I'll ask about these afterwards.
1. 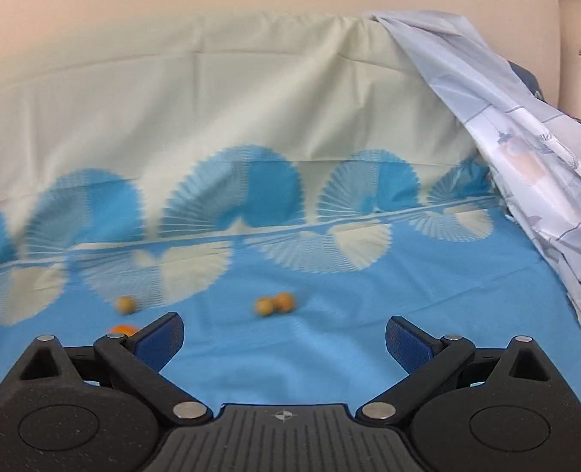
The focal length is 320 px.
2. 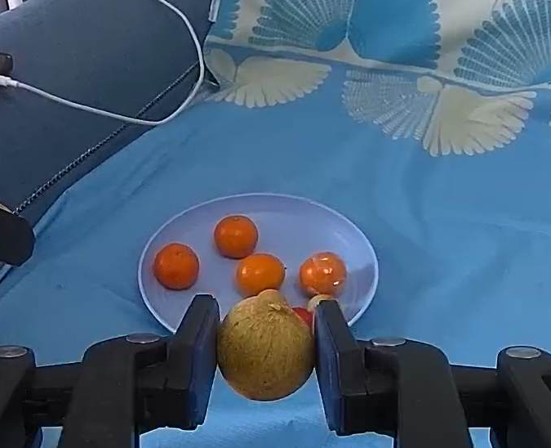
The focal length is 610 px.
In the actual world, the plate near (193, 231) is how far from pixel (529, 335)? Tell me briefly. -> Around 30.3 centimeters, point to point.
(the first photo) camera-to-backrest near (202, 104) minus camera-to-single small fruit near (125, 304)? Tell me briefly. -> 11.3 centimeters more distance.
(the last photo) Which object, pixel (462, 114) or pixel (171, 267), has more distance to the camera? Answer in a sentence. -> Pixel (462, 114) is the farther one.
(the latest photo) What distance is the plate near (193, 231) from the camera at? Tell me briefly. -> Roughly 54.8 centimeters.
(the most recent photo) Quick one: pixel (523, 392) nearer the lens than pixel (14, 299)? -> Yes
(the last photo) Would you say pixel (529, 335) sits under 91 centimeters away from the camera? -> Yes
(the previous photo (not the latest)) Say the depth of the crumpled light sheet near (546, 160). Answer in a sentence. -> It's about 48.0 centimeters away.
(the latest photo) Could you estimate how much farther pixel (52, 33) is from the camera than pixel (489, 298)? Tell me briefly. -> Estimated 10.2 centimeters.
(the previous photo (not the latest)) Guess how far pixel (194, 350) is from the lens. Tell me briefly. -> Estimated at 34.8 centimeters.
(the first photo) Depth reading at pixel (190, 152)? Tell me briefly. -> Estimated at 50.5 centimeters.
